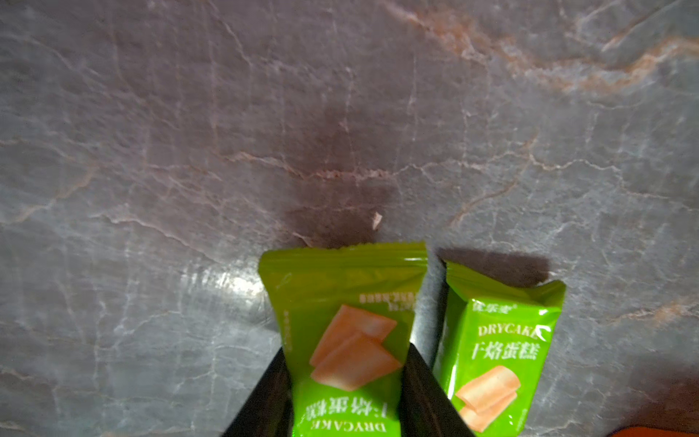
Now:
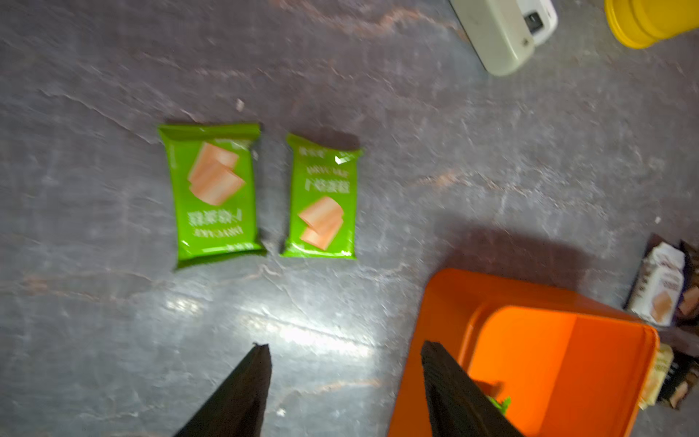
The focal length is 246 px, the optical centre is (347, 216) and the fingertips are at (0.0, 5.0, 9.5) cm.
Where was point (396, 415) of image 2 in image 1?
out of view
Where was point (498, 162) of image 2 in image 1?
out of view
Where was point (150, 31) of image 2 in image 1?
[253, 117]
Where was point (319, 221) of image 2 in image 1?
[483, 399]
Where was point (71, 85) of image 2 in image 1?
[144, 206]
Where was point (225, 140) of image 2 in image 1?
[375, 296]
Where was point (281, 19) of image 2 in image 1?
[462, 77]
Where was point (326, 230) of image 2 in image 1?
[490, 409]
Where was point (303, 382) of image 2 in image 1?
out of view
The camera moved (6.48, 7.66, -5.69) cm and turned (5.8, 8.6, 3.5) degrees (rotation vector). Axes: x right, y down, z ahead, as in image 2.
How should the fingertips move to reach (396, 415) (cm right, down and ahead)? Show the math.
In image 1: out of view, so can't triangulate
Estimated depth ≈ 21.0 cm
Right of the camera ≈ 4.2 cm
Down from the camera ≈ 16.0 cm
From the fingertips = (right, down, depth) - fingertips = (4.2, 16.0, 21.0) - (0.0, 5.0, 9.5) = (4.2, 11.0, 11.5) cm
Is that point where the fingertips would close? no
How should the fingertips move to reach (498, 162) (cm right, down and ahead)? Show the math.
In image 1: out of view, so can't triangulate
Estimated depth ≈ 20.7 cm
Right of the camera ≈ 12.8 cm
Down from the camera ≈ -4.3 cm
From the fingertips = (right, down, depth) - fingertips = (12.8, -4.3, 20.7) - (0.0, 5.0, 9.5) = (12.8, -9.3, 11.2) cm
Is that point where the fingertips would close? no
